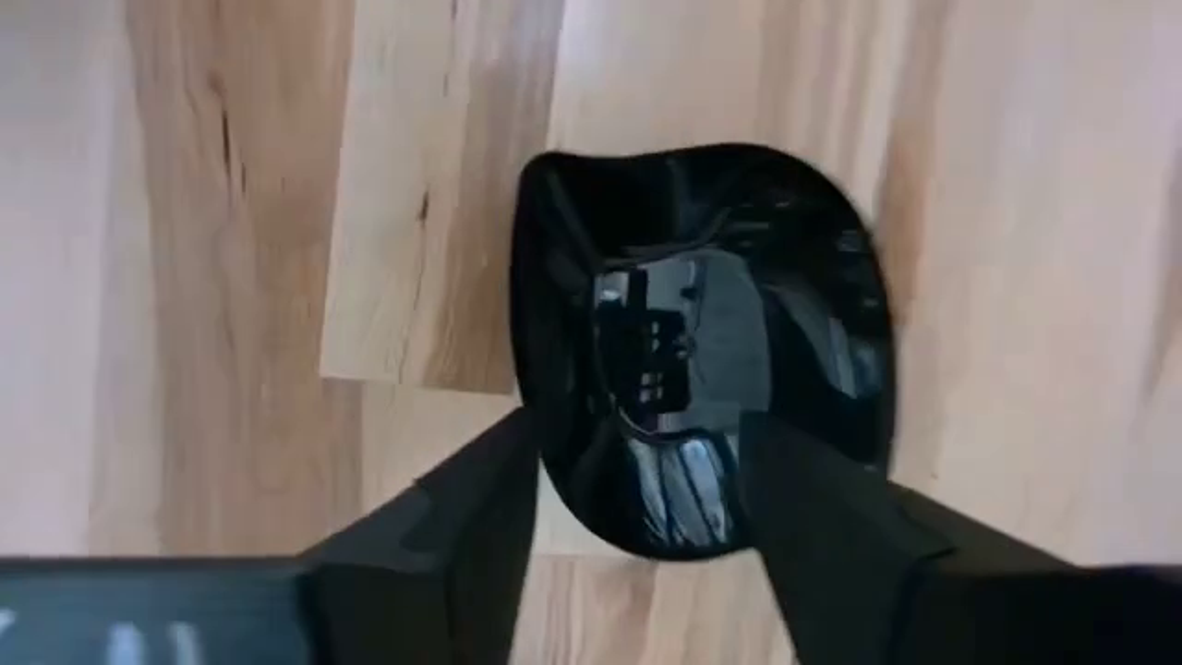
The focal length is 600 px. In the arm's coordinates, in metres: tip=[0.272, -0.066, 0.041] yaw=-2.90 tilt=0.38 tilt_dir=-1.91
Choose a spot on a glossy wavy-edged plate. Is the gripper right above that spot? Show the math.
Glossy wavy-edged plate: at (702, 348)
Where the gripper would land: (619, 420)
Offset right in the image ~ 0.020 m
Offset up in the image ~ 0.016 m
Image right, in the arm's axes = (cos(yaw), sin(yaw)) = (cos(-2.90), sin(-2.90)) = (-0.971, -0.239)
Image up, in the arm's axes = (-sin(yaw), cos(yaw)) = (0.239, -0.971)
Move = offset right * image right + offset up * image up = 0.020 * (-0.971, -0.239) + 0.016 * (0.239, -0.971) = (-0.016, -0.020) m
New position = tip + move = (0.272, -0.066) + (-0.016, -0.020) = (0.256, -0.086) m
Distance to move = sqrt((-0.016)**2 + (-0.020)**2) = 0.026 m
Lined up (within 0.02 m)? 0.026 >= 0.02, so no
